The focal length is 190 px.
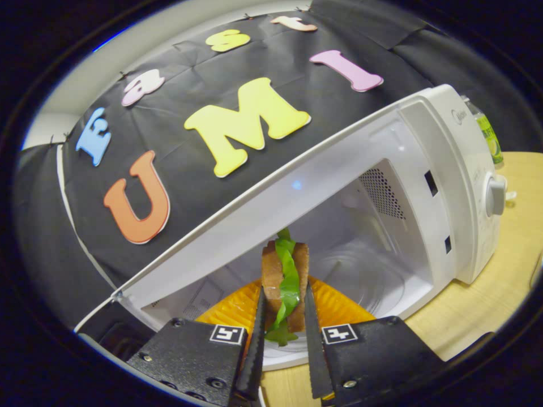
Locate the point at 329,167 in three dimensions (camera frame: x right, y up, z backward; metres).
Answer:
(0.034, 0.025, -0.102)

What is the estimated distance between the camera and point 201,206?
0.525 meters

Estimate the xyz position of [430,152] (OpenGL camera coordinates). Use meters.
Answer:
(0.123, 0.047, -0.095)

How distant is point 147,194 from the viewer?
1.706 feet

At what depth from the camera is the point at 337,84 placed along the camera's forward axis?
46.4cm

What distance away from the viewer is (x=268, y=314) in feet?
0.317

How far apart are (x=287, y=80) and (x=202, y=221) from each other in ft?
1.947

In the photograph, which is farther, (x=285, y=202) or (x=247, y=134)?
(x=247, y=134)

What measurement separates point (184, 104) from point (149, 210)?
1.437 ft

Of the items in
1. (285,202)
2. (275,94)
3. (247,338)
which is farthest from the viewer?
(275,94)

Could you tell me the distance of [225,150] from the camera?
508 millimetres

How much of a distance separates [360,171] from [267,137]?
450mm

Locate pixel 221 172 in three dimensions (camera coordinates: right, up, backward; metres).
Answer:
(-0.147, 0.104, -0.514)

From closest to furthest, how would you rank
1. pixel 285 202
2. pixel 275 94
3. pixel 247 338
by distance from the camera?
pixel 247 338 < pixel 285 202 < pixel 275 94

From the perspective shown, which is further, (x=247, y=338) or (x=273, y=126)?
(x=273, y=126)

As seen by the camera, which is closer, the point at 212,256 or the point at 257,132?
the point at 212,256

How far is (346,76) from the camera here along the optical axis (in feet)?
1.494

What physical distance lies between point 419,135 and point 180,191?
0.584m

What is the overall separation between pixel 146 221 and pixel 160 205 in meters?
0.097

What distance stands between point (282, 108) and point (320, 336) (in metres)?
0.588

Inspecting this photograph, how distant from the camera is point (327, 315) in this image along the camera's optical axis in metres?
0.078

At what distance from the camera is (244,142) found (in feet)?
1.654

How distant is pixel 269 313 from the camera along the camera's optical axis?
0.097m
